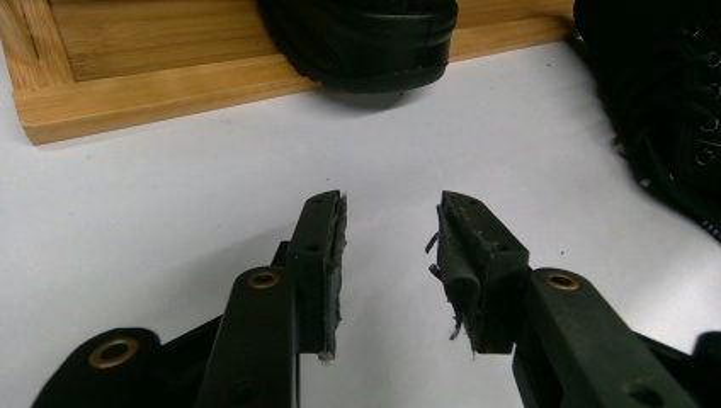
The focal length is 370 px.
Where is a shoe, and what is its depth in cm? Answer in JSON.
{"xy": [366, 46], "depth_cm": 16.0}
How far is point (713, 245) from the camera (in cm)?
21.1
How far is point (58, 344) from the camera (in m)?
0.108
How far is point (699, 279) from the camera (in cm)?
19.2
